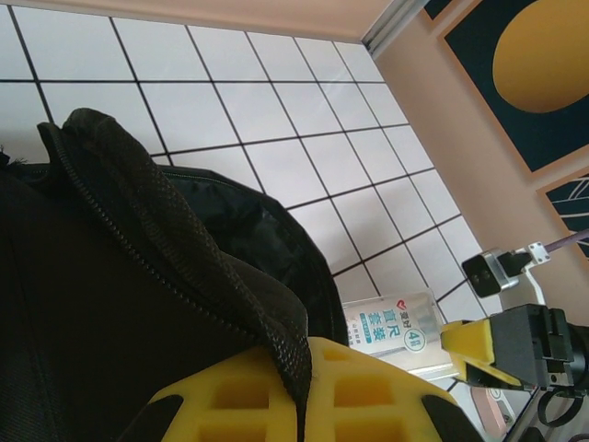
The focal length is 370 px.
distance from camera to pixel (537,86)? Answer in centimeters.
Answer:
61 cm.
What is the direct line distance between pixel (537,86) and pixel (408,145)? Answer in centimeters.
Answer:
23 cm.
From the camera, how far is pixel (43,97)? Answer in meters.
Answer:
0.36 m.
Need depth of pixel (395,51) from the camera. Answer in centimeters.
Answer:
78 cm.
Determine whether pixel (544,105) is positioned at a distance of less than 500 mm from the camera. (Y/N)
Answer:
N.
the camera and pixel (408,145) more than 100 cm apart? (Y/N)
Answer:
N.
